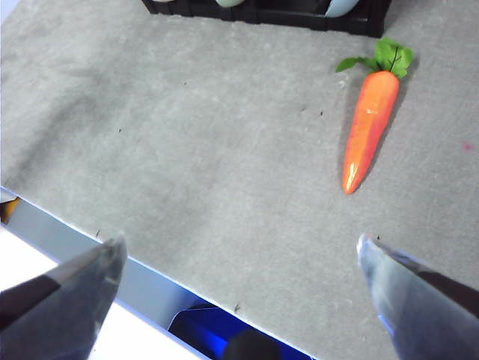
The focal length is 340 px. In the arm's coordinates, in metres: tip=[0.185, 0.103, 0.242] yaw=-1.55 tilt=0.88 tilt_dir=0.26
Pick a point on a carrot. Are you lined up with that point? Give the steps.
Carrot: pixel (390, 63)
Where the gripper would land if lowered vertically: (307, 310)
Gap right in the image ~ 0.117 m
Gap up in the image ~ 0.255 m
Image right, in the arm's axes = (cos(yaw), sin(yaw)) = (cos(-1.55), sin(-1.55)) = (0.021, -1.000)
Image up, in the arm's axes = (-sin(yaw), cos(yaw)) = (1.000, 0.021)
Move = gap right * image right + gap up * image up = 0.117 * (0.021, -1.000) + 0.255 * (1.000, 0.021) = (0.257, -0.112) m
Goal = tip + move = (0.185, 0.103) + (0.257, -0.112) = (0.442, -0.009) m
Length of the move = sqrt(0.257**2 + (-0.112)**2) = 0.280 m
Lined up (within 0.02 m)? 0.280 >= 0.02, so no
